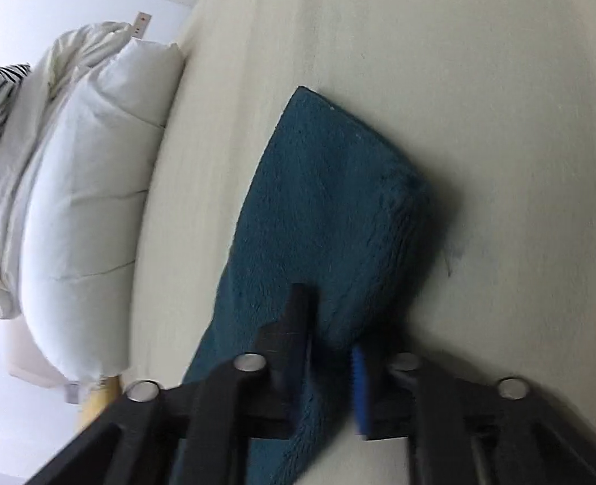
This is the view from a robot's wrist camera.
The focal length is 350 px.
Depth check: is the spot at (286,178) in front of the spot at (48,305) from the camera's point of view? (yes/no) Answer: Yes
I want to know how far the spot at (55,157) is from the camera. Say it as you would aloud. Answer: Forty centimetres
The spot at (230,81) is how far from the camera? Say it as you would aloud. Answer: Twenty-eight centimetres
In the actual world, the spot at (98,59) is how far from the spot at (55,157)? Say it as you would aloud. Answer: Twenty-two centimetres
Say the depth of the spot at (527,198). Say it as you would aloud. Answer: Seven centimetres
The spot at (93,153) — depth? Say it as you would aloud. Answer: Forty-one centimetres
